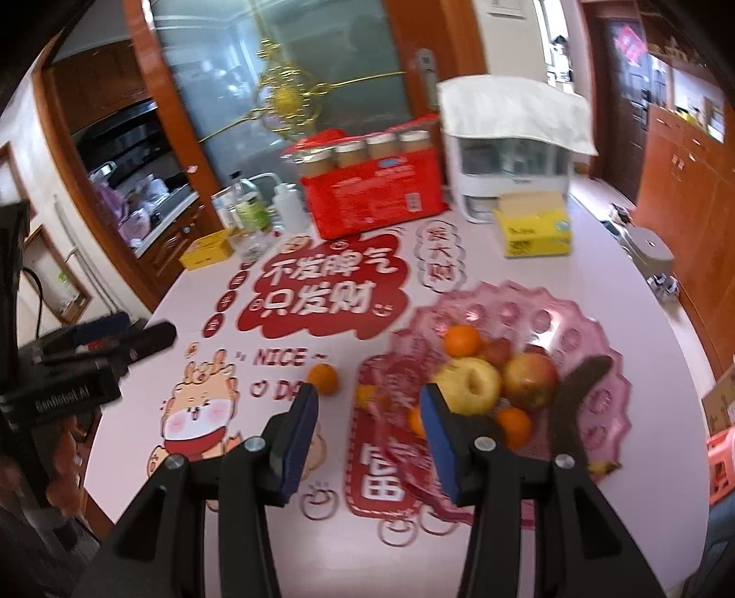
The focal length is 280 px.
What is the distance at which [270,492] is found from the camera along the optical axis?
63 millimetres

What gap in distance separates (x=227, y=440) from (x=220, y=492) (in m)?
0.345

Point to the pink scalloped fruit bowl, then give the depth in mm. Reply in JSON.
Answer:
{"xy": [546, 318], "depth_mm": 292}

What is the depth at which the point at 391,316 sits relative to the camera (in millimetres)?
415

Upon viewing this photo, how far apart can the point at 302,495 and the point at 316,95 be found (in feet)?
2.560

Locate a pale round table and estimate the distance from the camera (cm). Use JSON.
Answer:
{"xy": [596, 285], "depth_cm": 35.2}

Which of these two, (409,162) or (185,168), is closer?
(409,162)

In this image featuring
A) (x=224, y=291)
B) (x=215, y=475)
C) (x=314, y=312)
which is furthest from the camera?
(x=224, y=291)

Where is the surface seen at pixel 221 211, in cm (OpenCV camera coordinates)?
(-44.4, -31.6, 72.1)

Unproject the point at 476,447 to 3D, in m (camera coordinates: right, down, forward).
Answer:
(0.033, 0.040, 0.074)

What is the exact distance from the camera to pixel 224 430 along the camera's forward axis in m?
0.343

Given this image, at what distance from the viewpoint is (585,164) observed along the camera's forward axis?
6.596 feet

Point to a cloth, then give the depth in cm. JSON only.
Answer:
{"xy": [511, 112], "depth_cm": 32.8}

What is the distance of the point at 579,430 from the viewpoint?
0.186m

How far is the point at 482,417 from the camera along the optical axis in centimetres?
23.2

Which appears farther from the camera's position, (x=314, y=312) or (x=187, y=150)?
(x=187, y=150)

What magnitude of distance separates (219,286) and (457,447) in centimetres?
65.5

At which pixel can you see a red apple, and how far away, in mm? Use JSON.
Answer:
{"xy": [528, 377], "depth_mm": 238}

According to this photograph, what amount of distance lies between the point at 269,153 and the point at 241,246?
284mm

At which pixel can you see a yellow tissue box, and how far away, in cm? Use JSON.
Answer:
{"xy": [535, 232], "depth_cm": 39.6}

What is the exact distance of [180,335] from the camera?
1.701ft

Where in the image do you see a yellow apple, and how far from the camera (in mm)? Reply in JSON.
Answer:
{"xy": [468, 379], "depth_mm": 257}

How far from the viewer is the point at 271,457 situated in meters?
0.072
